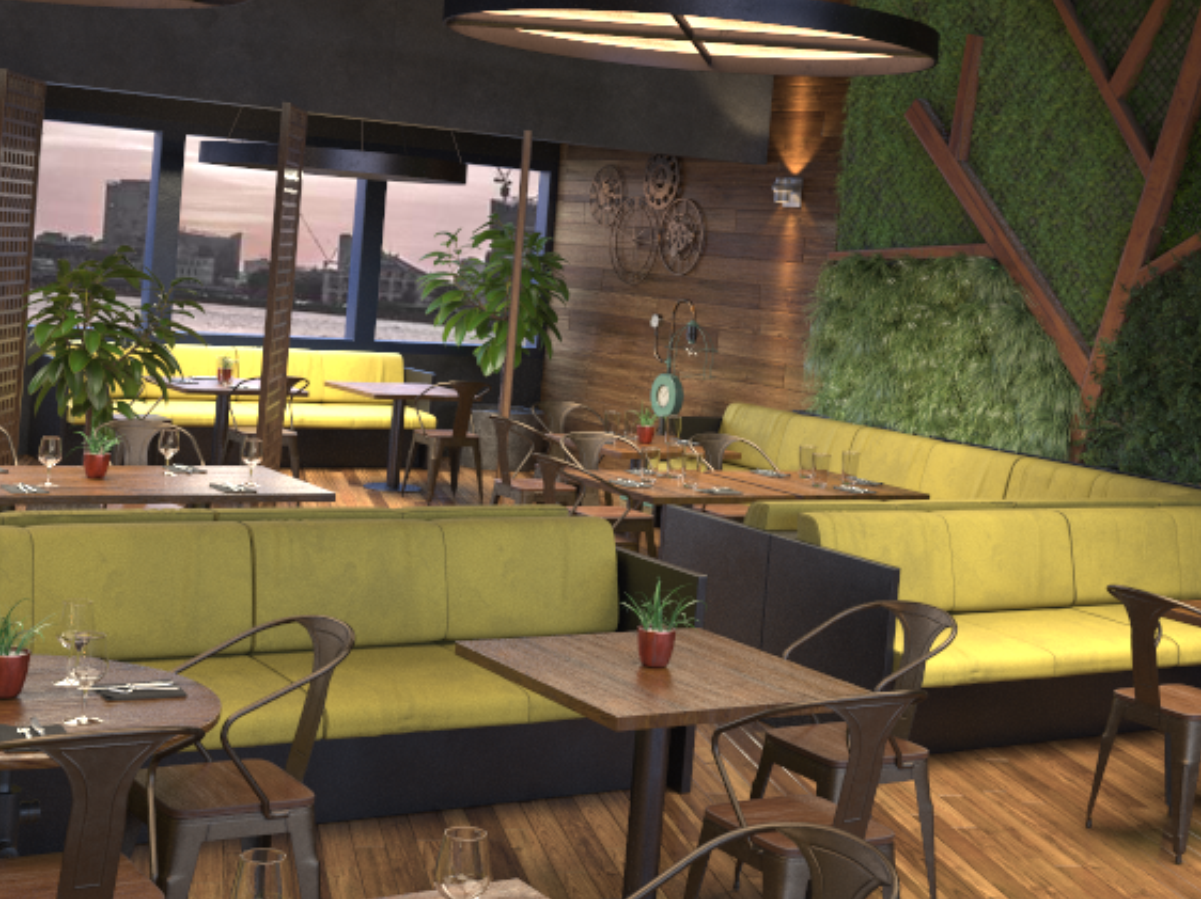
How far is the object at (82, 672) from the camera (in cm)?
446.6
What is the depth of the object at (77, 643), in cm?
482.2
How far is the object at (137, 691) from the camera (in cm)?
477.1
